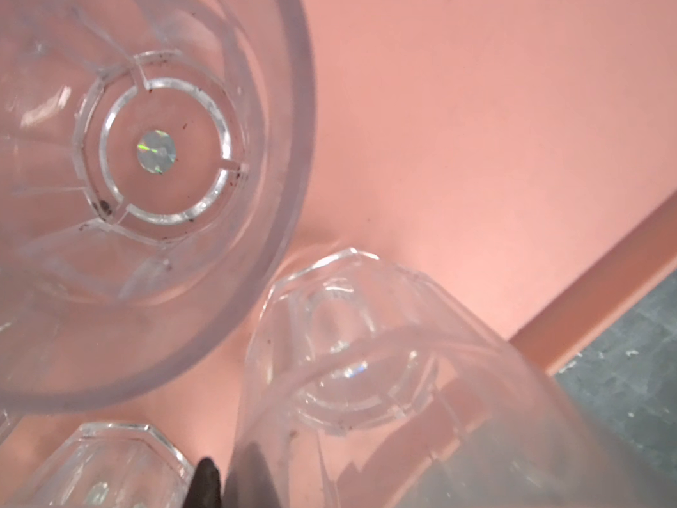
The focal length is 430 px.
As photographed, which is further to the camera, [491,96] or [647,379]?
[647,379]

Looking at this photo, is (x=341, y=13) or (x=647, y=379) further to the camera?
(x=647, y=379)

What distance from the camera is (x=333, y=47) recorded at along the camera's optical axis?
0.14 m

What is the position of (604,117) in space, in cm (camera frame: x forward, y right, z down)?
(16.1, 8.2, -4.2)

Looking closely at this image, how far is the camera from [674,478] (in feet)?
0.62

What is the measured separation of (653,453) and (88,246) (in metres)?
0.21

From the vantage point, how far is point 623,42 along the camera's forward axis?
0.16 meters

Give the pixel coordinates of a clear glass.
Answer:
(355,359)

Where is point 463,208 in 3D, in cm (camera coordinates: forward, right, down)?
(15.9, 3.9, -1.5)

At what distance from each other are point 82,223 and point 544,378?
0.17 metres

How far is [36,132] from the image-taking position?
12.9cm

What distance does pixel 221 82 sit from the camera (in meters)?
0.14

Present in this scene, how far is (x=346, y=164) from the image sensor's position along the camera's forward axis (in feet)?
0.49

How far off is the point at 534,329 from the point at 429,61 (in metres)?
0.09

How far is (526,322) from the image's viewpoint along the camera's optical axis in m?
0.17

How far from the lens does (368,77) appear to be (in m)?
0.15

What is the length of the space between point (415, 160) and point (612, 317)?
0.07m

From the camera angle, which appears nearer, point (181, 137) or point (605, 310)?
point (181, 137)
